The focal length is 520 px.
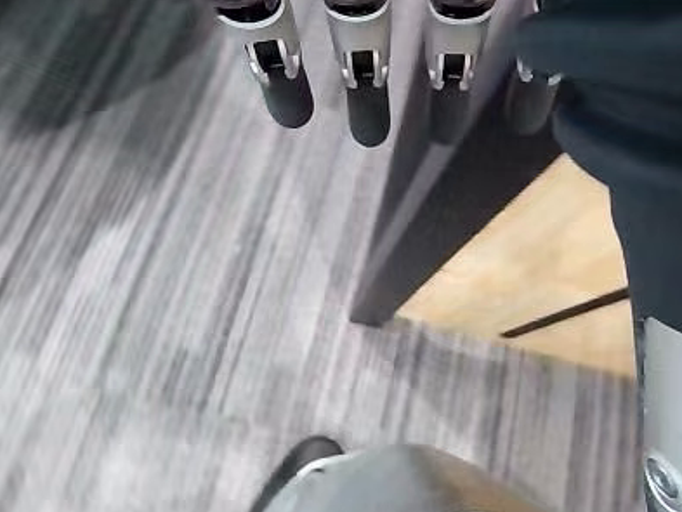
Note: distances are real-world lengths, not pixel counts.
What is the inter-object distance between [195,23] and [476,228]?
1.963 feet

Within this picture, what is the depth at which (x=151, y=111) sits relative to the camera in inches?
26.63

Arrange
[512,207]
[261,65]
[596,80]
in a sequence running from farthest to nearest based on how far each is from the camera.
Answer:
[512,207] > [261,65] > [596,80]

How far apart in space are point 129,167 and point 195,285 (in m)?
0.162

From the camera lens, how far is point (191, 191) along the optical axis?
64.5cm

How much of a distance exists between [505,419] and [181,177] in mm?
469

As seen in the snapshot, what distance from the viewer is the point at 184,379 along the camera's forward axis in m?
0.576

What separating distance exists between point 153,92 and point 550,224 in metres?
0.580

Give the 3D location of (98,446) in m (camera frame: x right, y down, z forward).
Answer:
(-0.233, 0.187, 0.555)

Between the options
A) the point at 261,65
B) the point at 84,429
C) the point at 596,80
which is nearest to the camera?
the point at 596,80

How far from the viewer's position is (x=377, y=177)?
664 mm

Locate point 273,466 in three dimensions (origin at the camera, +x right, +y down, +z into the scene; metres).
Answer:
(-0.067, 0.216, 0.553)

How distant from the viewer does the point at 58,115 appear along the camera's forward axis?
2.193 ft

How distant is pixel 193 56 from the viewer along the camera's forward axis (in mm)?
707

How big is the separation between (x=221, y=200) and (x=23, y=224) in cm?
20.1

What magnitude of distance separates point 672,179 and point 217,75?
27.69 inches

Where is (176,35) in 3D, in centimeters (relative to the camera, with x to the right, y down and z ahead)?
(-20.4, -28.0, 71.6)

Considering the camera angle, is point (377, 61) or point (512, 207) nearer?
point (377, 61)

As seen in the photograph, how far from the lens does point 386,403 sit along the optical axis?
0.577m

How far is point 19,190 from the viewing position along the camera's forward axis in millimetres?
636

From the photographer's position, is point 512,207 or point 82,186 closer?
point 512,207

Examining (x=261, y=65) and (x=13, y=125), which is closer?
(x=261, y=65)

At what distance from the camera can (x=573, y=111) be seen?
0.229ft
